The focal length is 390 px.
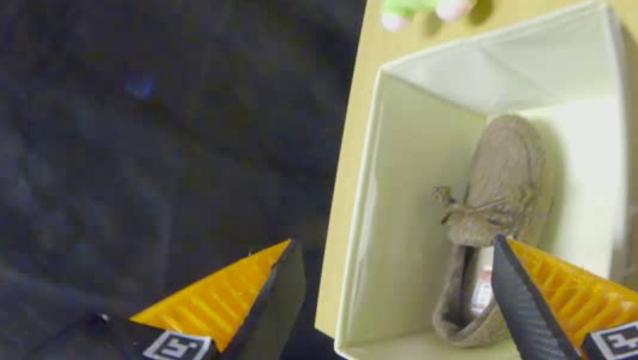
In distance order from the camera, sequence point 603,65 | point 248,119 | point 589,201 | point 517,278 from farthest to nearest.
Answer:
1. point 248,119
2. point 589,201
3. point 603,65
4. point 517,278

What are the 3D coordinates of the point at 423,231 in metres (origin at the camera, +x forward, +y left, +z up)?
(0.346, -0.091, -0.056)

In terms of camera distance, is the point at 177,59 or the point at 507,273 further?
the point at 177,59

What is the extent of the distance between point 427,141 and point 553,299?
0.258 metres

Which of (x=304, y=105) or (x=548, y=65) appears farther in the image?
(x=304, y=105)

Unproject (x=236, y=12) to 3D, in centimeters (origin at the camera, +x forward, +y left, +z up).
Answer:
(72.1, 18.2, 37.1)

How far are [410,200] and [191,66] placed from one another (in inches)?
21.39

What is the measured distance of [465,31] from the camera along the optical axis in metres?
0.447

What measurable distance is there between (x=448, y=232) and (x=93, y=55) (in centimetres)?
65.1

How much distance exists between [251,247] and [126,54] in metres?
0.467

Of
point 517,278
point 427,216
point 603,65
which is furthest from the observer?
point 427,216

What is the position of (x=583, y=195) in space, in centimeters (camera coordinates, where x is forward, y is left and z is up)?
(28.4, -22.0, -2.7)

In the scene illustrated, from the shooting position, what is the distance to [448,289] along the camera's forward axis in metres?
0.345

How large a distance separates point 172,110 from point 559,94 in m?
0.626

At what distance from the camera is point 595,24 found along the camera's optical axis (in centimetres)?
16.0

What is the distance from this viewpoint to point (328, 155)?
2.793 ft

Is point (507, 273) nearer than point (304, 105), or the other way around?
point (507, 273)

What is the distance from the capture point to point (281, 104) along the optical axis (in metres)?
0.794

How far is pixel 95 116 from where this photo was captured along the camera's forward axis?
613mm

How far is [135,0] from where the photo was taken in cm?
61.6

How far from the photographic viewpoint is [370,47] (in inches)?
24.74

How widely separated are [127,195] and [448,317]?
558mm

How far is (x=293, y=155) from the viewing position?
81.2 centimetres
